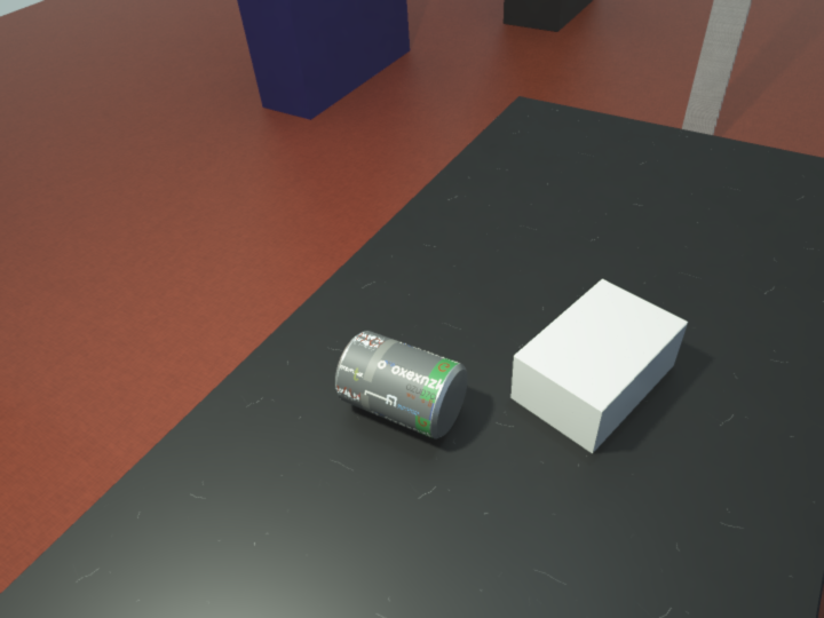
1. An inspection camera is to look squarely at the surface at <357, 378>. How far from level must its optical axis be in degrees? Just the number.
39
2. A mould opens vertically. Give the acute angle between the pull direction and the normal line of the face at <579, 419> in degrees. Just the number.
90
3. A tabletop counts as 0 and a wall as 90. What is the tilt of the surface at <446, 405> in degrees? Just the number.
89
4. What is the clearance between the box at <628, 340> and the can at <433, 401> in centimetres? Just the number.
4
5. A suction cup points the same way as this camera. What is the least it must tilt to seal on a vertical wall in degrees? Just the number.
44
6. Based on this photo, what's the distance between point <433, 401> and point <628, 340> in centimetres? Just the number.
20
